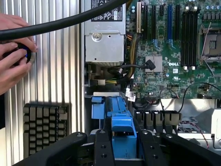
Distance of the blue bay rails near (98, 107) from the lens?
a. 165 mm b. 236 mm c. 115 mm
b.
Distance of the disk near (122, 133) from the lens?
a. 488 mm b. 1008 mm c. 236 mm d. 114 mm
d.
Distance of the spot at pixel (43, 52) from the lens?
a. 395 mm b. 820 mm c. 190 mm
a.
Distance of the spot at pixel (24, 141) from the lens?
a. 743 mm b. 378 mm
b.
Distance of the spot at pixel (120, 19) from the lens?
a. 348 mm b. 133 mm c. 82 mm d. 215 mm
d.
